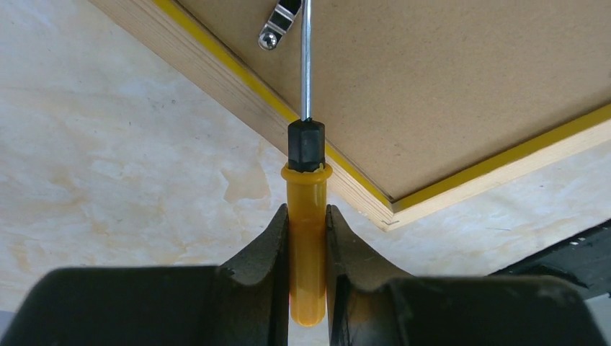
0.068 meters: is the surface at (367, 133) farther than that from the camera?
Yep
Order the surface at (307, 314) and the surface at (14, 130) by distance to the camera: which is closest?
The surface at (307, 314)
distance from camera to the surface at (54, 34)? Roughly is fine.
0.12 meters
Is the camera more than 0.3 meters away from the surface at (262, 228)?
Nope
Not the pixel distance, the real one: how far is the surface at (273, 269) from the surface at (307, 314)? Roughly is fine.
0.06 meters
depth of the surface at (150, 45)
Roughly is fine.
0.12 meters
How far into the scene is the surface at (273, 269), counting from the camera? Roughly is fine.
0.08 meters
